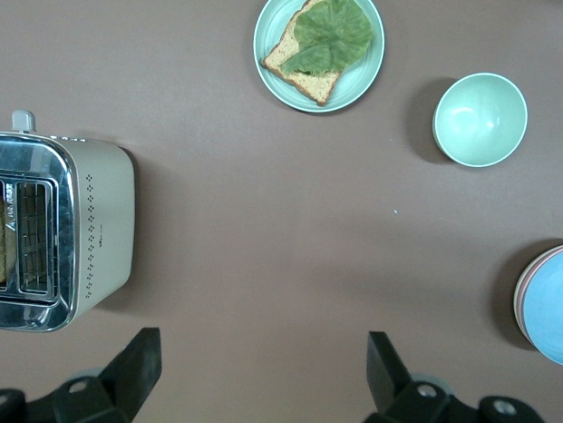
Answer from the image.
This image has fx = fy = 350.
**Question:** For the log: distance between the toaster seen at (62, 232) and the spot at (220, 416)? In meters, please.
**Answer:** 0.443 m.

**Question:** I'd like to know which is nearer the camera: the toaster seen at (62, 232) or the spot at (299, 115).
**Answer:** The toaster seen at (62, 232).

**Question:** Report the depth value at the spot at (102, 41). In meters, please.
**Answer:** 0.567 m.

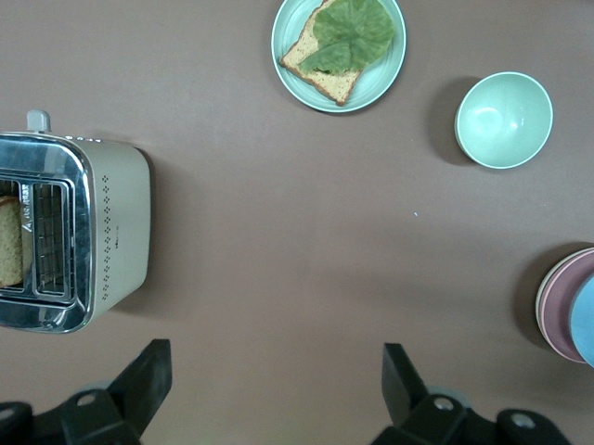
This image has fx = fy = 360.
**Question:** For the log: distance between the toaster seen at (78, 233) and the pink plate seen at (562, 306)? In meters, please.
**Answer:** 0.706 m.

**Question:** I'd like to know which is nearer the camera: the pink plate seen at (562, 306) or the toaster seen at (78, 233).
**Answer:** The toaster.

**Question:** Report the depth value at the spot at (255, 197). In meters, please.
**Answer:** 0.594 m.

